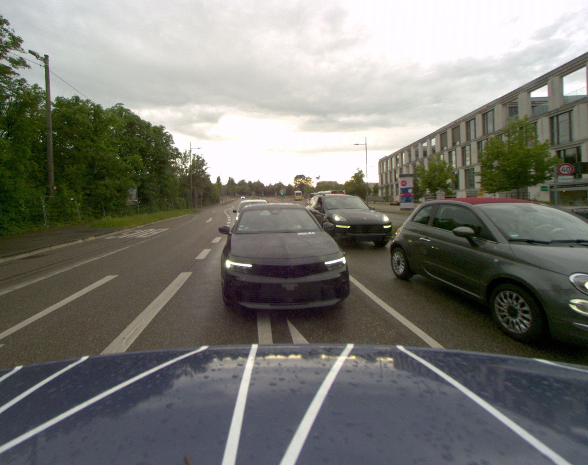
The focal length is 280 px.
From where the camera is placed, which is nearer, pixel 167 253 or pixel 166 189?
pixel 167 253

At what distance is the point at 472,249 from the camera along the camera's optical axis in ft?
12.5

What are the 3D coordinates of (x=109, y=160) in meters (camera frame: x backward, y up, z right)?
(-23.02, 6.50, -16.84)

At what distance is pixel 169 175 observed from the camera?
36980mm

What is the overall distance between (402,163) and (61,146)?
255 feet

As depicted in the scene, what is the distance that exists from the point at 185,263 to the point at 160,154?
104ft

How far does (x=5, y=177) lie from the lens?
11876mm

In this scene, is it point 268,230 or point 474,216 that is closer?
point 474,216

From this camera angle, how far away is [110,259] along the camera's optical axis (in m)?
8.39

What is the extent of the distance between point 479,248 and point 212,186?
7263 centimetres

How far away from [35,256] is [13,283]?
388cm

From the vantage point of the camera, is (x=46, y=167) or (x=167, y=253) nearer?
(x=167, y=253)

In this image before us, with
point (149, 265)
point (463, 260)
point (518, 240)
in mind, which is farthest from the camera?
point (149, 265)

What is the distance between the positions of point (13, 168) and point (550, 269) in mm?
21591

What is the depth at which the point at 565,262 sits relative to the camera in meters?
3.35

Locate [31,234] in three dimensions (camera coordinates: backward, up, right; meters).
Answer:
(-13.32, -0.16, -14.05)

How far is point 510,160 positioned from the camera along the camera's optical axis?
19.7 meters

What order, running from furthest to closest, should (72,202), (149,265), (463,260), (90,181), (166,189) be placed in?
(166,189), (90,181), (72,202), (149,265), (463,260)

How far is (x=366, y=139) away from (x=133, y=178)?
1245 inches

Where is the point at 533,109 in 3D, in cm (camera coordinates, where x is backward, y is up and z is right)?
(-4080, 1653, 3106)

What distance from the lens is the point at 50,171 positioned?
17.1m

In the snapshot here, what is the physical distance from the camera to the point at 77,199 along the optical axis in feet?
61.1

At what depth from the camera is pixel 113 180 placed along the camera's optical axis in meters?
22.8
